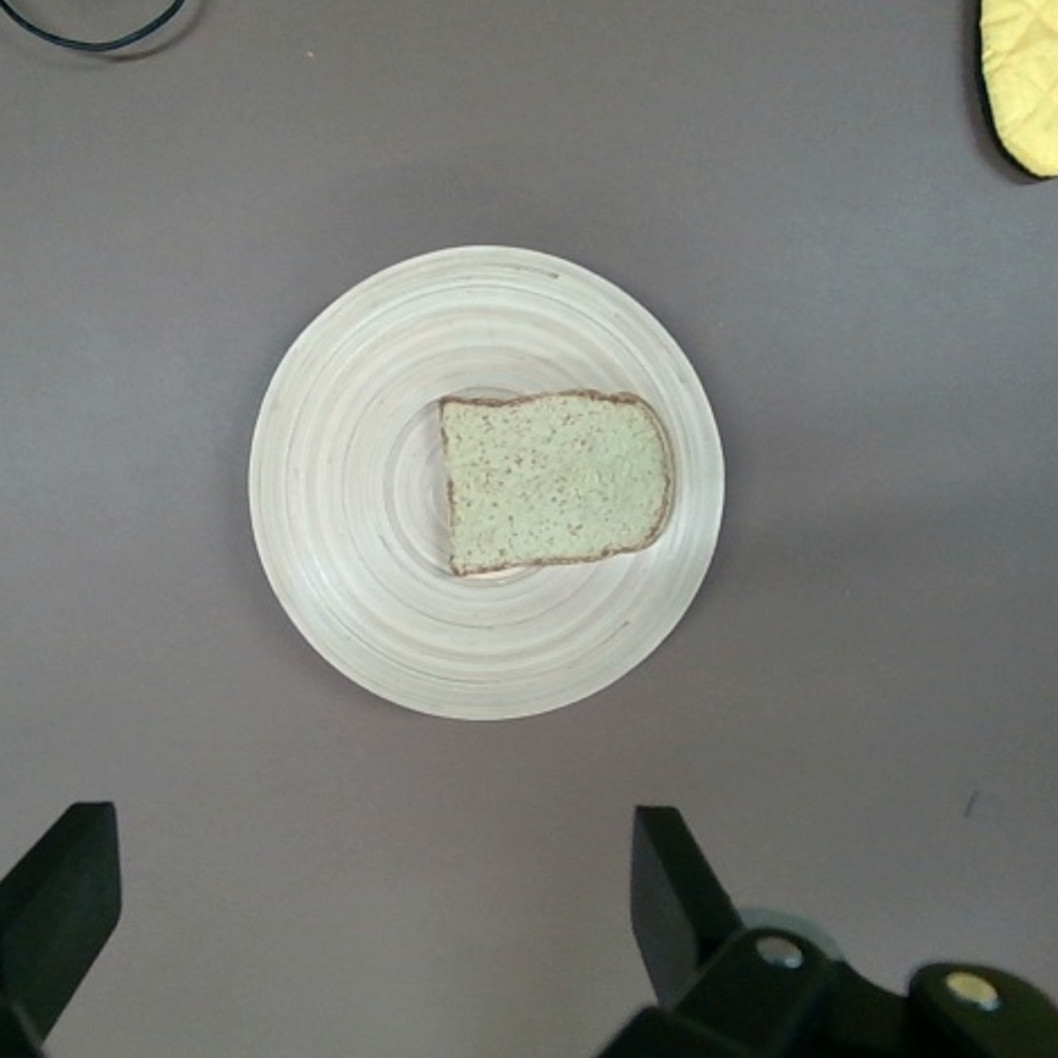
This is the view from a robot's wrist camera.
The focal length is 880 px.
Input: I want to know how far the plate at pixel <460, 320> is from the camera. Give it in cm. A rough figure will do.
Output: 56 cm
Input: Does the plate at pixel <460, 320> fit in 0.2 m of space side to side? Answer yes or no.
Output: no
